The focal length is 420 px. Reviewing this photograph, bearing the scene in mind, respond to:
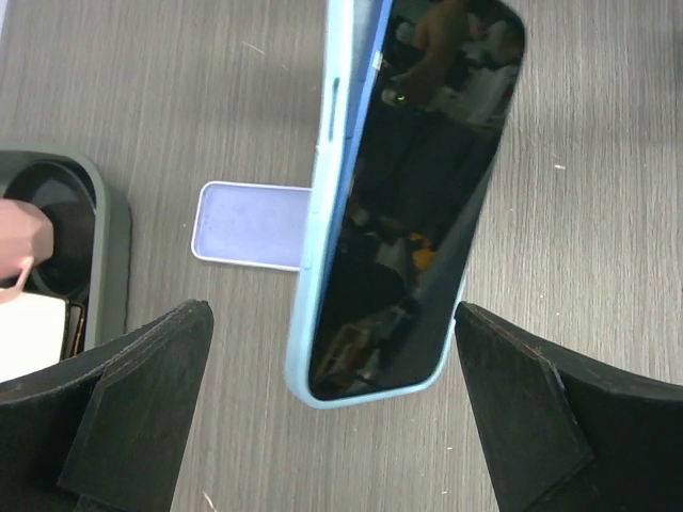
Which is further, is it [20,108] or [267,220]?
[20,108]

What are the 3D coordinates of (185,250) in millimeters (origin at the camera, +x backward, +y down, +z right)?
(-401, -8, -151)

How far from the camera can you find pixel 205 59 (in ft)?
1.395

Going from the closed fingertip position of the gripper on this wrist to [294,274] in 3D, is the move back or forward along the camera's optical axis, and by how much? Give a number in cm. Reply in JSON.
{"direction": "forward", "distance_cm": 22.9}

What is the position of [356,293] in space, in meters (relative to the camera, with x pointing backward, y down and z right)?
(-0.139, 0.012, 0.005)

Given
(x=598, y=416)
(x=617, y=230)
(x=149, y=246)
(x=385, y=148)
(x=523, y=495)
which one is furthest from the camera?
(x=149, y=246)

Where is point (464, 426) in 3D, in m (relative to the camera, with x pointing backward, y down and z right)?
(-0.337, 0.136, 0.099)

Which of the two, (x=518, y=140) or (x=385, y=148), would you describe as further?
(x=518, y=140)

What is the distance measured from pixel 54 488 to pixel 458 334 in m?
0.116

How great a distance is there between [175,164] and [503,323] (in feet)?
1.253

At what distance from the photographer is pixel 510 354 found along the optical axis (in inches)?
4.05

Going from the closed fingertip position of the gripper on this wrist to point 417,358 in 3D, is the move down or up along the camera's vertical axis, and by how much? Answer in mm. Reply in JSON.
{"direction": "down", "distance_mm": 21}

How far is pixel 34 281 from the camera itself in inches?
15.33

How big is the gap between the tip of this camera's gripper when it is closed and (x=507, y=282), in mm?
241

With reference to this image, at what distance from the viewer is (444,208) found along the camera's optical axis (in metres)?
0.150

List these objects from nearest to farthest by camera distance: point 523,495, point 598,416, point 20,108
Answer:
1. point 598,416
2. point 523,495
3. point 20,108

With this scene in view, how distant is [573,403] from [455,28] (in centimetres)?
11.6

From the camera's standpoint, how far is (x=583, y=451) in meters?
0.073

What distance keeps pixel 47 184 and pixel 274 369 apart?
284 mm

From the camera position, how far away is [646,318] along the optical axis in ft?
1.063

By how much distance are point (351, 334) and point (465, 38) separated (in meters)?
0.105

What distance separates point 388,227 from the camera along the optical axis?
0.138m

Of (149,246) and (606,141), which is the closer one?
(606,141)

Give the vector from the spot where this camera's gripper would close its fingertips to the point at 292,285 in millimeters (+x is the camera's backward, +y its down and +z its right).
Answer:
(-229, 6, -41)

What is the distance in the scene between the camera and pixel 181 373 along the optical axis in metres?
0.120

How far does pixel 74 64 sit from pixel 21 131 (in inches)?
3.68

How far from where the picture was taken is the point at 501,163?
0.359m
